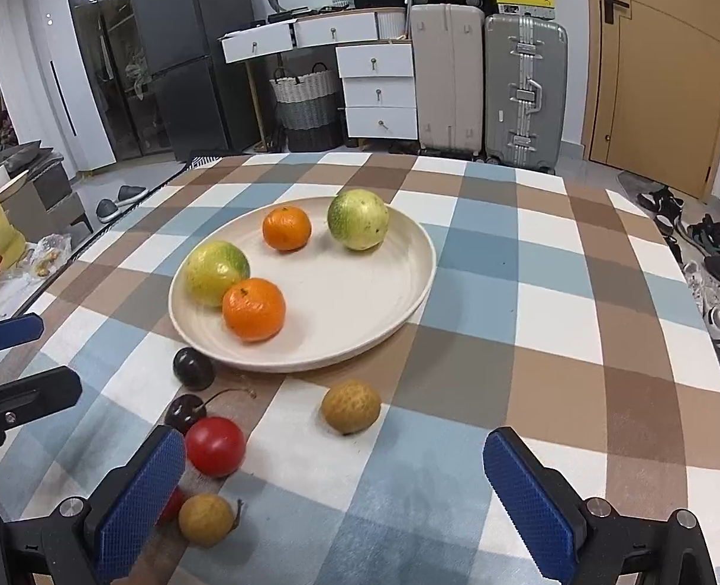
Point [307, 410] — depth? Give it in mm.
214 mm.

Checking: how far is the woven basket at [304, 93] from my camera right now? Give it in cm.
179.2 cm.

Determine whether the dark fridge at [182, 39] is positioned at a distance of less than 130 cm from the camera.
No.

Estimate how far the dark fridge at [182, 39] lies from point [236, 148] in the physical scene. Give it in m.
0.851 m.

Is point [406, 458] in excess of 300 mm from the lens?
No.

